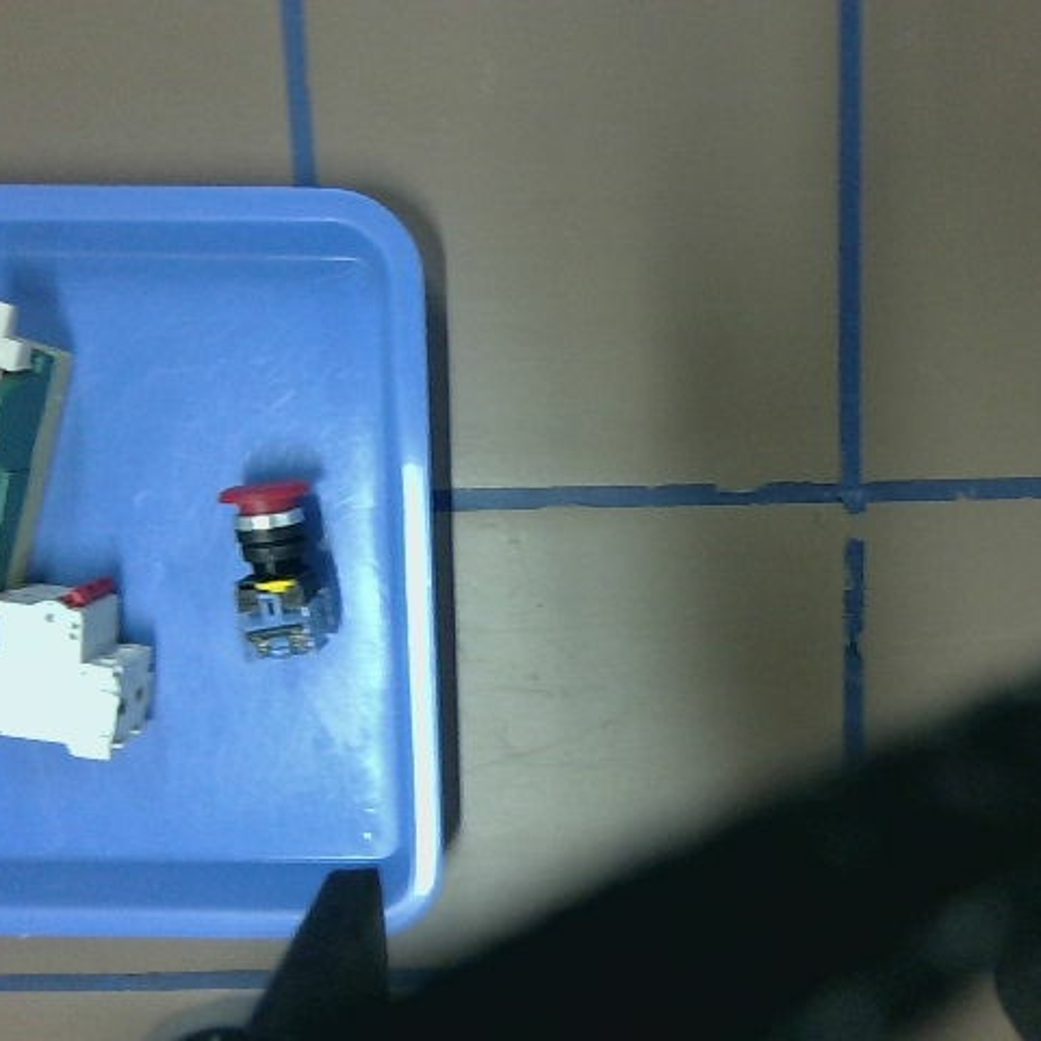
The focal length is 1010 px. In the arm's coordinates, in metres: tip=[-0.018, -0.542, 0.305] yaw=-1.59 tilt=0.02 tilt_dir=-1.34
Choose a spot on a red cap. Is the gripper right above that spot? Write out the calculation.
Red cap: at (274, 497)
Spot straight below the gripper: (625, 575)
Error right in the picture: about -0.153 m
Error up in the picture: about 0.042 m
Picture right, in the arm's axes = (cos(yaw), sin(yaw)) = (cos(-1.59), sin(-1.59)) = (-0.019, -1.000)
Picture up, in the arm's axes = (-sin(yaw), cos(yaw)) = (1.000, -0.019)
Move = error right * picture right + error up * picture up = -0.153 * (-0.019, -1.000) + 0.042 * (1.000, -0.019) = (0.045, 0.152) m
Goal = tip + move = (-0.018, -0.542) + (0.045, 0.152) = (0.027, -0.390) m
Distance to move = sqrt(0.045^2 + 0.152^2) = 0.159 m
Lined up (within 0.02 m)? 0.159 >= 0.02, so no
